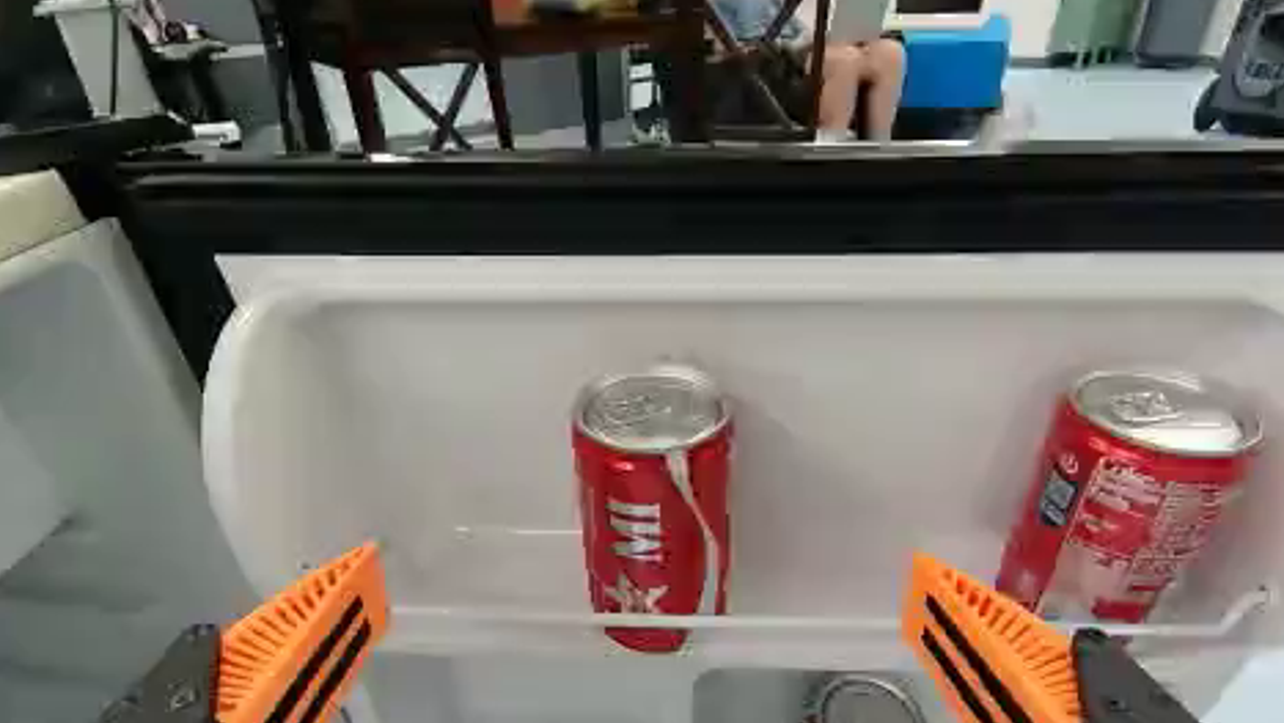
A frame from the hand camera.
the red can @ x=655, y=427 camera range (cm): 21.8
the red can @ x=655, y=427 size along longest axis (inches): 3.5
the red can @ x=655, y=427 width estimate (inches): 1.9
